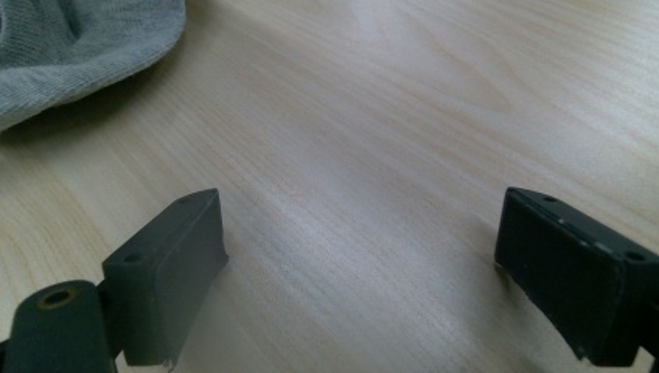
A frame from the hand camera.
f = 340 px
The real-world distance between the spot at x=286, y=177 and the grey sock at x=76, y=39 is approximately 0.112 m.
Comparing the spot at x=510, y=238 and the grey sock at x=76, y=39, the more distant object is the grey sock at x=76, y=39.
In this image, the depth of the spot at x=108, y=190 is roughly 0.114 m.
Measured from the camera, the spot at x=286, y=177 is 0.115 m away.
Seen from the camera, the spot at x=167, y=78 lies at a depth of 0.139 m.
